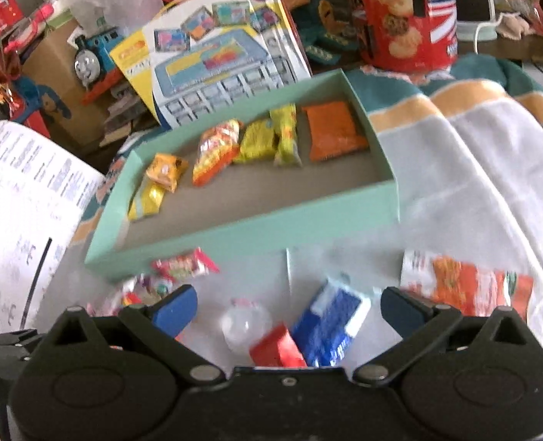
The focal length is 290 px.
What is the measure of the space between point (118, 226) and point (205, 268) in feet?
0.670

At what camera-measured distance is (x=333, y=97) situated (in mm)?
393

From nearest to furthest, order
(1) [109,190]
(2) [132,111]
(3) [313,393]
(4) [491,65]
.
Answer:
(3) [313,393]
(4) [491,65]
(1) [109,190]
(2) [132,111]

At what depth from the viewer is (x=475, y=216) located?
0.737 feet

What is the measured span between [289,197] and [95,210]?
17.30 inches

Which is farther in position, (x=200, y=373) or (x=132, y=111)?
(x=132, y=111)

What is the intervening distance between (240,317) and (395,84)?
15.53 inches

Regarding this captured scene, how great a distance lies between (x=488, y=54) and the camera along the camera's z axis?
1.172 ft

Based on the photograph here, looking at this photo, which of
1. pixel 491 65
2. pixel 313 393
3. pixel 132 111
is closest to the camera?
pixel 313 393

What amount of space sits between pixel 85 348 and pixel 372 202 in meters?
0.229

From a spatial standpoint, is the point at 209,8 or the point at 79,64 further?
the point at 79,64

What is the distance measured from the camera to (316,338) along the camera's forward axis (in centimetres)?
21.3

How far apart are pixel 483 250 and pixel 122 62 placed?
0.594m

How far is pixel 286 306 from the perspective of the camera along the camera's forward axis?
0.832ft

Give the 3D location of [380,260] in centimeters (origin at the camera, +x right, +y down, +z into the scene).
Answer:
(9.8, 3.6, 24.3)

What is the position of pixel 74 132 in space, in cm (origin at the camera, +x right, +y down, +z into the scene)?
(-66.1, -29.1, 75.3)

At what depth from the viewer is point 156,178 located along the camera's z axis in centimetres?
41.3

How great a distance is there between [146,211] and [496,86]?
22.56 inches

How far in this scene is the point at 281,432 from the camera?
0.130 ft

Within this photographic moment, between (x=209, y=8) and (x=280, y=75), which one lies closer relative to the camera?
(x=209, y=8)

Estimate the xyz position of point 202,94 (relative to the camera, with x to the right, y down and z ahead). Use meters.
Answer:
(-0.128, -0.230, 0.477)

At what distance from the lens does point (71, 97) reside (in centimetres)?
64.8

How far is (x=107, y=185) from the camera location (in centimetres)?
56.8
